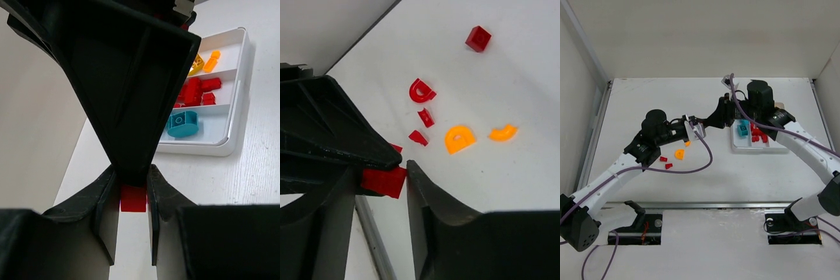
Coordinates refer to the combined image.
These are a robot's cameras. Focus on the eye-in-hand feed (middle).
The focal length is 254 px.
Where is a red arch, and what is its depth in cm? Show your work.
Pixel: (422, 91)
Opposite edges: (411, 85), (428, 101)
Apparent size = sqrt((428 - 411)^2 + (101 - 85)^2) = 23 px
Real size ≈ 4.6 cm
Distance from the camera = focal length * real size / apparent size = 254 * 4.6 / 23 = 50.8 cm
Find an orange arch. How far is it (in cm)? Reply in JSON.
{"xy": [459, 138], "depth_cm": 42.5}
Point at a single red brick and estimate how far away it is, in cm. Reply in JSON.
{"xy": [384, 182], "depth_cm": 14.4}
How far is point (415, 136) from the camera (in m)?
0.466
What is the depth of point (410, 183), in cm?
11.1
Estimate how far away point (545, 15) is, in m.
0.409
